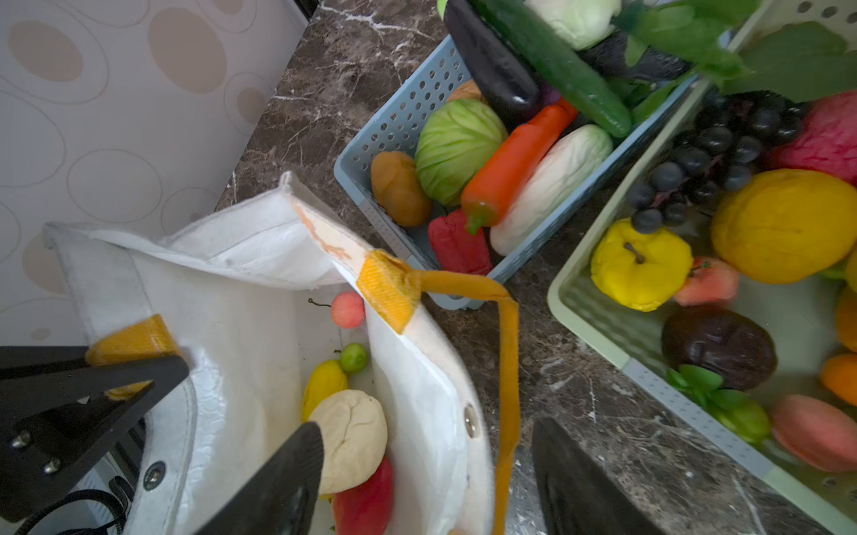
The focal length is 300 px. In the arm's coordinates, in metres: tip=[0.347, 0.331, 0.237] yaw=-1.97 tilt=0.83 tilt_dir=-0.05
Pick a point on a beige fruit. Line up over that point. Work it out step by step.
Beige fruit: at (353, 440)
Going straight down, the gripper lands at: (465, 411)
Offset right in the picture ≈ -0.116 m
Offset up in the picture ≈ -0.036 m
Picture right, in the arm's axes = (cos(yaw), sin(yaw)) = (cos(-1.97), sin(-1.97)) = (-0.389, -0.921)
Picture up, in the arm's axes = (-sin(yaw), cos(yaw)) = (0.921, -0.389)
Move = offset right × picture right + offset up × picture up = -0.116 × (-0.389, -0.921) + (-0.036) × (0.921, -0.389) = (0.012, 0.121) m
Goal = tip + move = (0.347, 0.331) + (0.012, 0.121) = (0.359, 0.452) m
Length of the move = √(0.012² + 0.121²) = 0.122 m
Lined up before moving (within 0.02 m)? 0.122 ≥ 0.02, so no
